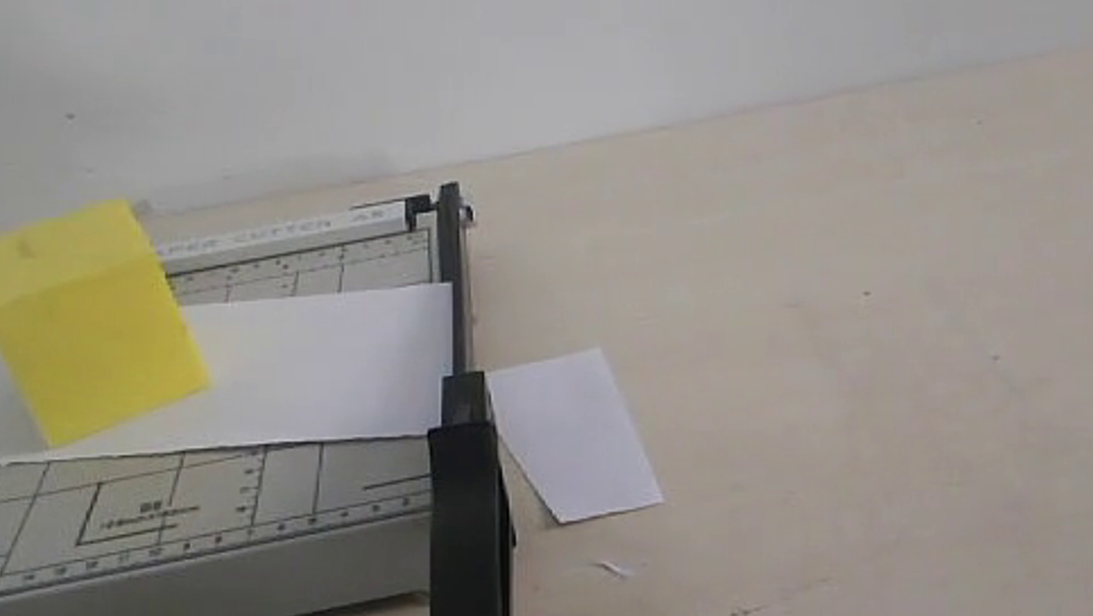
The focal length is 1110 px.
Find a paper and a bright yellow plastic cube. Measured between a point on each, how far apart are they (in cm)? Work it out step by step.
Paper: pixel (562, 415), depth ≈ 44.5 cm
Bright yellow plastic cube: pixel (73, 300), depth ≈ 39.1 cm
Gap across the image ≈ 17.2 cm
Depth gap = 44.5 - 39.1 = 5.4 cm
Straight-line distance = √(gap across the image² + depth gap²) = √(17.2² + 5.4²) = 18.0 cm
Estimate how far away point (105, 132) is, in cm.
63.4
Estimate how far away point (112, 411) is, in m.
0.416
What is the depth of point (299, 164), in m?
0.656
